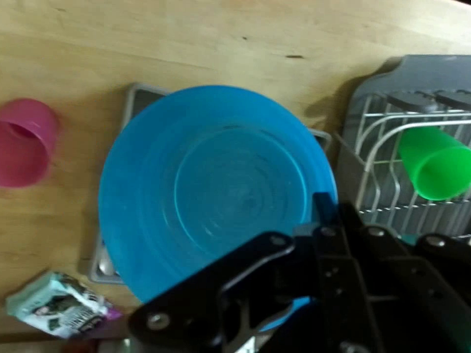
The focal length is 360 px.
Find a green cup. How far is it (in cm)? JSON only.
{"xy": [449, 169], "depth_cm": 44.8}
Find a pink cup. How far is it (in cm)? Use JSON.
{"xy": [7, 143], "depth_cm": 39.2}
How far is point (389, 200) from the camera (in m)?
0.551
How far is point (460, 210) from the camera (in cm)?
60.8
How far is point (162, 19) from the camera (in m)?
0.386
